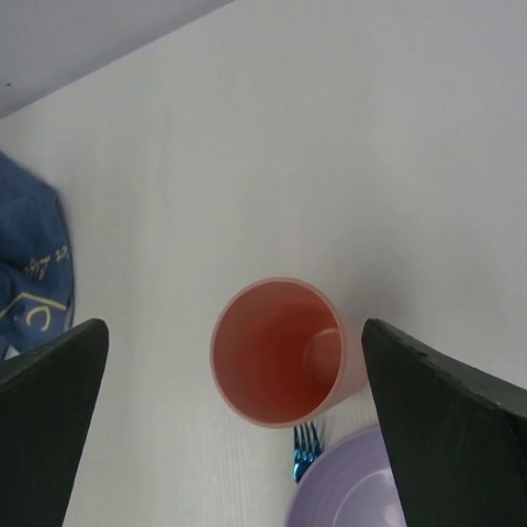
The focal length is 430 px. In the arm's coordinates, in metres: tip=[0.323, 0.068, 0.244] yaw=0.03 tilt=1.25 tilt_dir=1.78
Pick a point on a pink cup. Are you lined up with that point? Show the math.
Pink cup: pixel (287, 359)
Where the gripper would land, going straight down: (374, 376)
Offset right in the image ≈ -0.059 m
Offset up in the image ≈ 0.013 m
Image right, in the arm's axes = (cos(yaw), sin(yaw)) = (cos(0.03), sin(0.03)) = (1.000, 0.030)
Image up, in the arm's axes = (-sin(yaw), cos(yaw)) = (-0.030, 1.000)
Move = offset right × image right + offset up × image up = -0.059 × (1.000, 0.030) + 0.013 × (-0.030, 1.000) = (-0.059, 0.011) m
Target = tip + move = (0.323, 0.068) + (-0.059, 0.011) = (0.264, 0.079) m
Length of the move = √((-0.059)² + 0.011²) = 0.060 m
Lined up (within 0.02 m)? 0.060 ≥ 0.02, so no
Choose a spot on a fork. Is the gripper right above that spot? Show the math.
Fork: pixel (306, 441)
Where the gripper would land, going straight down: (374, 376)
Offset right in the image ≈ -0.058 m
Offset up in the image ≈ -0.050 m
Image right, in the arm's axes = (cos(yaw), sin(yaw)) = (cos(0.03), sin(0.03)) = (1.000, 0.030)
Image up, in the arm's axes = (-sin(yaw), cos(yaw)) = (-0.030, 1.000)
Move = offset right × image right + offset up × image up = -0.058 × (1.000, 0.030) + (-0.050) × (-0.030, 1.000) = (-0.057, -0.052) m
Target = tip + move = (0.323, 0.068) + (-0.057, -0.052) = (0.266, 0.016) m
Length of the move = √((-0.057)² + (-0.052)²) = 0.077 m
Lined up (within 0.02 m)? 0.077 ≥ 0.02, so no
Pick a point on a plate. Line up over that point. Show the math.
Plate: pixel (346, 489)
Where the gripper would land, going straight down: (374, 376)
Offset right in the image ≈ -0.030 m
Offset up in the image ≈ -0.084 m
Image right, in the arm's axes = (cos(yaw), sin(yaw)) = (cos(0.03), sin(0.03)) = (1.000, 0.030)
Image up, in the arm's axes = (-sin(yaw), cos(yaw)) = (-0.030, 1.000)
Move = offset right × image right + offset up × image up = -0.030 × (1.000, 0.030) + (-0.084) × (-0.030, 1.000) = (-0.027, -0.085) m
Target = tip + move = (0.323, 0.068) + (-0.027, -0.085) = (0.296, -0.017) m
Length of the move = √((-0.027)² + (-0.085)²) = 0.089 m
Lined up before the move (within 0.02 m)? 0.089 ≥ 0.02, so no
